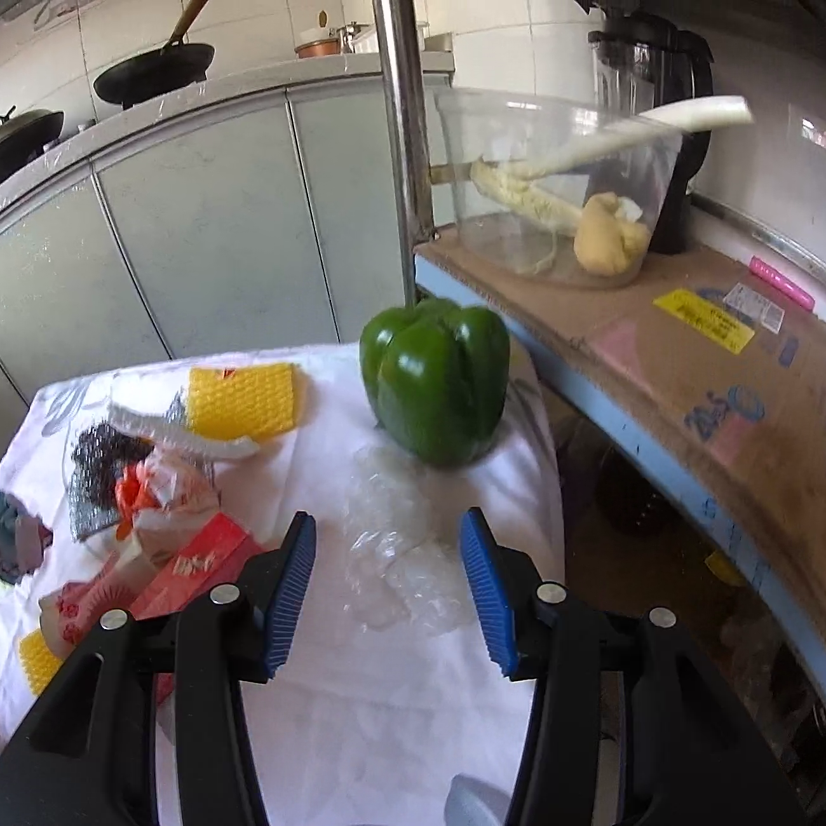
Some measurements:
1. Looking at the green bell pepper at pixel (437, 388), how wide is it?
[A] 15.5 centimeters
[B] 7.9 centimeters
[B] 7.9 centimeters
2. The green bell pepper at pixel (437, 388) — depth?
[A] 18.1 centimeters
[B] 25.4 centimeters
[A] 18.1 centimeters
